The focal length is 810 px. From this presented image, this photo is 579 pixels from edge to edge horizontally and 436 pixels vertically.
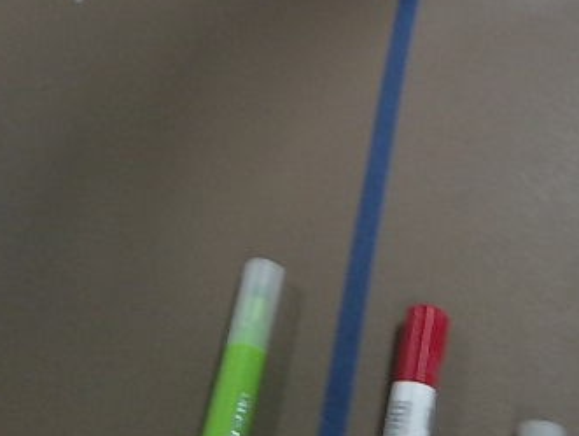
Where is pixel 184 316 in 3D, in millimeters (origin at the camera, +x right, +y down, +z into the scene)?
(-41, 39, 325)

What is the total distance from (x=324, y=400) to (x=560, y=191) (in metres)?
0.138

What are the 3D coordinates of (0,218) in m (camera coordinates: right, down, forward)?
(-0.120, 0.000, 0.347)

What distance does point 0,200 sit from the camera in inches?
13.78

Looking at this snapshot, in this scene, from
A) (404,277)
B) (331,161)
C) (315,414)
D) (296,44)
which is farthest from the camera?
(296,44)

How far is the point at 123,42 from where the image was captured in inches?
15.35

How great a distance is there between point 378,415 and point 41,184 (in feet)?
0.565

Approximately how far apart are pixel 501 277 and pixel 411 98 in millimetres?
96

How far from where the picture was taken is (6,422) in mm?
307

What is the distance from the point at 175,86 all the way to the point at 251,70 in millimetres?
36

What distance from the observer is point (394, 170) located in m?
0.354

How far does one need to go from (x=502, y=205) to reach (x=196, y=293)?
13.5 cm

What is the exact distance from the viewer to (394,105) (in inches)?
14.59

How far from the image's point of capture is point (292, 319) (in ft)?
1.062

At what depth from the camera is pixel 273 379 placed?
1.027 feet

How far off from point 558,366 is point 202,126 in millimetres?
183

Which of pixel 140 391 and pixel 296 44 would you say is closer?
pixel 140 391

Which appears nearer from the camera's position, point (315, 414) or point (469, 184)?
point (315, 414)

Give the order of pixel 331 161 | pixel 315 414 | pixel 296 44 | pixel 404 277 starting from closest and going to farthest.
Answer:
pixel 315 414 → pixel 404 277 → pixel 331 161 → pixel 296 44

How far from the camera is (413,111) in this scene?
0.369 m

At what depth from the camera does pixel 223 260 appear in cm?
33.6

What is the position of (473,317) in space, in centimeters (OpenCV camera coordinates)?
(7.4, 4.0, 32.2)

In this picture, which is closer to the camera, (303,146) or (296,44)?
(303,146)
